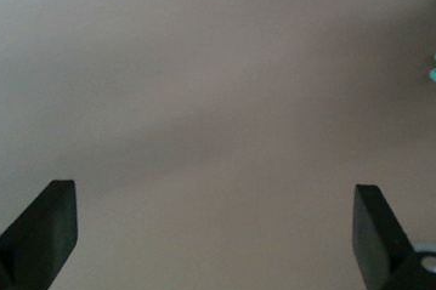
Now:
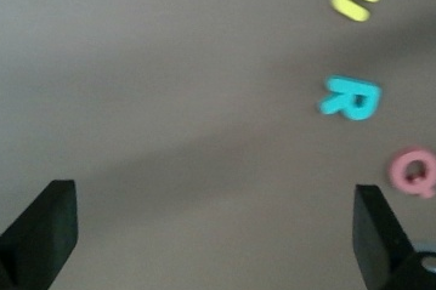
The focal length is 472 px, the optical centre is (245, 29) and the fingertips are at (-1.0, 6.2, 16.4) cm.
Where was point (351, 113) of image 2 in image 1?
out of view
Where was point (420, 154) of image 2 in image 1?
out of view
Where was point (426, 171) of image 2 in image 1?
out of view
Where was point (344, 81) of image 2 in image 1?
out of view
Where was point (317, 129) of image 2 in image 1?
[427, 93]
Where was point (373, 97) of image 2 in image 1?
out of view
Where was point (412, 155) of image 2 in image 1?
out of view
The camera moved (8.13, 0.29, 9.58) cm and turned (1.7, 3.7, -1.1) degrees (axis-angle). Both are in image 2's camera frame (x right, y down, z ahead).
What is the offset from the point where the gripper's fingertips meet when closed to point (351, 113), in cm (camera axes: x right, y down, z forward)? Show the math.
In image 1: out of view, so can't triangulate
Depth ≈ 30.9 cm
Right of the camera = (x − centre x) × depth ÷ focal length = (351 − 245) × 30.9 ÷ 472 = 6.9 cm
Down from the camera = (y − centre y) × depth ÷ focal length = (113 − 29) × 30.9 ÷ 472 = 5.5 cm
Offset = (right, down, depth) − fingertips = (6.9, 5.5, 30.9) − (-1.0, 6.2, 16.4) = (7.9, -0.7, 14.5) cm
Between the fingers? no
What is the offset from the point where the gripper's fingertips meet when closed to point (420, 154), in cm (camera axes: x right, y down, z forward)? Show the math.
In image 1: out of view, so can't triangulate
Depth ≈ 31.6 cm
Right of the camera ≈ 11.8 cm
Down from the camera ≈ 8.5 cm
Offset = (right, down, depth) − fingertips = (11.8, 8.5, 31.6) − (-1.0, 6.2, 16.4) = (12.8, 2.3, 15.2) cm
Between the fingers? no
